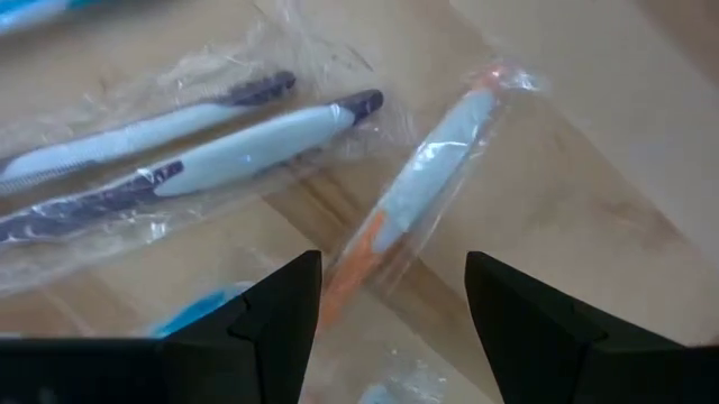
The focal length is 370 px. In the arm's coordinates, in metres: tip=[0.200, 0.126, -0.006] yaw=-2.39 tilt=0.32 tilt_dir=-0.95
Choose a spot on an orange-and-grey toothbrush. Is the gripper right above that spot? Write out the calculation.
Orange-and-grey toothbrush: at (418, 208)
Spot straight below the gripper: (391, 259)
Offset right in the image ≈ 0.009 m
Offset up in the image ≈ 0.017 m
Image right, in the arm's axes = (cos(yaw), sin(yaw)) = (cos(-2.39), sin(-2.39)) = (-0.731, -0.683)
Image up, in the arm's axes = (-sin(yaw), cos(yaw)) = (0.683, -0.731)
Move = offset right * image right + offset up * image up = 0.009 * (-0.731, -0.683) + 0.017 * (0.683, -0.731) = (0.005, -0.019) m
Goal = tip + move = (0.200, 0.126) + (0.005, -0.019) = (0.205, 0.107) m
Distance to move = sqrt(0.005^2 + (-0.019)^2) = 0.01965 m
Lined up (within 0.02 m)? 0.01965 < 0.02, so yes
